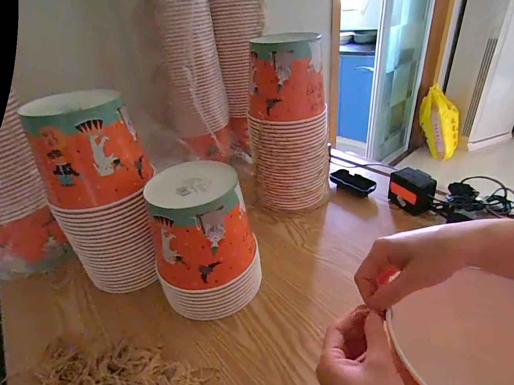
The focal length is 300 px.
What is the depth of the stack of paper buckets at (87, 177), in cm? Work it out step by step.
Opposite edges: (69, 92), (135, 290)
Actual size: about 32.5 cm
Apparent size = sqrt((135 - 69)^2 + (290 - 92)^2) = 209 px
Depth = focal length * actual size / apparent size = 300 * 32.5 / 209 = 46.7 cm
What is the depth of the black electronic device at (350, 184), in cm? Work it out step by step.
Opposite edges: (330, 173), (372, 192)
Actual size: about 10.8 cm
Apparent size = sqrt((372 - 330)^2 + (192 - 173)^2) = 46 px
Depth = focal length * actual size / apparent size = 300 * 10.8 / 46 = 70.4 cm
